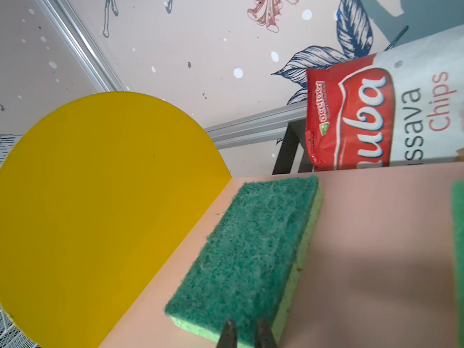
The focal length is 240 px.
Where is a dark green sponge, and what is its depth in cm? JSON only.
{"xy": [249, 257], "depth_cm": 14.1}
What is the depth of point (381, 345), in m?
0.097
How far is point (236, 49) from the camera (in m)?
0.362
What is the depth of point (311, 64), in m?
0.323
